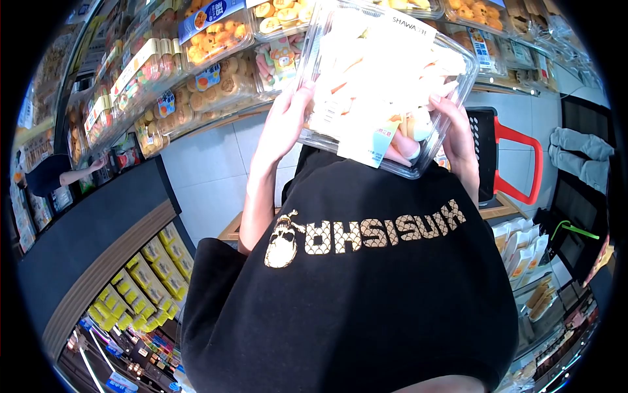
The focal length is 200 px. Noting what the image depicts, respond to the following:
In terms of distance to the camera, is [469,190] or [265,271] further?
[469,190]

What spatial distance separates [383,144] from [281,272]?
197 millimetres

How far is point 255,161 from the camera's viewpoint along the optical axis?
25.5 cm

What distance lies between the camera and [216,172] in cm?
146.3

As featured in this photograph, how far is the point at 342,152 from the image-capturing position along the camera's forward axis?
10.65 inches

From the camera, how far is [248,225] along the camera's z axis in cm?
31.4

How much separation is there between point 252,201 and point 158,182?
1.789 m

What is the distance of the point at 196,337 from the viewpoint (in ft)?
0.480

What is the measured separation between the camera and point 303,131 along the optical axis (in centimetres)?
28.0

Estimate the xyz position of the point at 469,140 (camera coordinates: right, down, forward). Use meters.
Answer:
(0.191, -0.074, 0.188)

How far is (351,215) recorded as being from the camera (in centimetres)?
22.7

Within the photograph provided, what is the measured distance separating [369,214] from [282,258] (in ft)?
0.363

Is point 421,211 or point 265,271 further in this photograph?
point 421,211

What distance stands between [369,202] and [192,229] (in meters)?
2.113

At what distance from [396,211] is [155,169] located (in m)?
1.943

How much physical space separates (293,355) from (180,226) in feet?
6.903

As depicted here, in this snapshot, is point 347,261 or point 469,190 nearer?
point 347,261

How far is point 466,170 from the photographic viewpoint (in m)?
0.228

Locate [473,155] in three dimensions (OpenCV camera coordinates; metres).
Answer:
(0.214, -0.060, 0.207)

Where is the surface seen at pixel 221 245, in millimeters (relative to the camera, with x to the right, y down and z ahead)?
(-148, 72, 284)

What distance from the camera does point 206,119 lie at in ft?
2.276
